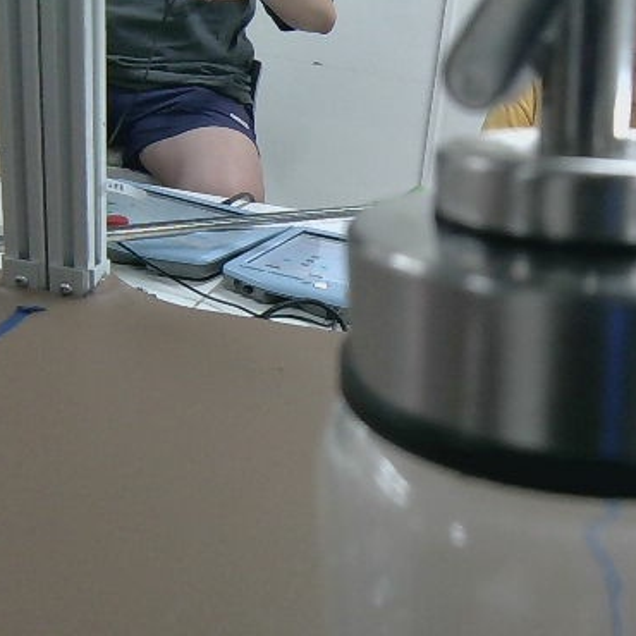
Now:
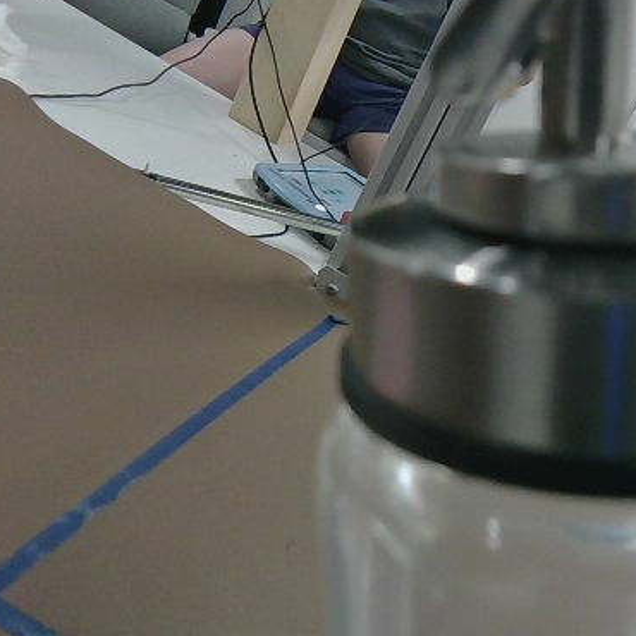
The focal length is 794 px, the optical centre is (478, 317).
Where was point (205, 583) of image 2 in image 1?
out of view
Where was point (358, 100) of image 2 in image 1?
[137, 115]
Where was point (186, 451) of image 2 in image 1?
out of view
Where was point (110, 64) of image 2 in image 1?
out of view
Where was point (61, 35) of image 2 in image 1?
out of view
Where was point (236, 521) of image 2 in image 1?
out of view
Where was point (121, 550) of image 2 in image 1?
out of view
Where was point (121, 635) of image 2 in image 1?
out of view
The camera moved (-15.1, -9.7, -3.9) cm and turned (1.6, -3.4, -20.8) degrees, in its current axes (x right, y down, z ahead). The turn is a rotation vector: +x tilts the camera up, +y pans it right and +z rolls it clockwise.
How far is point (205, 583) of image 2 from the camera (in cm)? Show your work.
Same point in image 1: out of view, so can't triangulate
Depth: about 34.7 cm
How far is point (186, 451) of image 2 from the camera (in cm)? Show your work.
Same point in image 1: out of view, so can't triangulate
Depth: about 41.3 cm
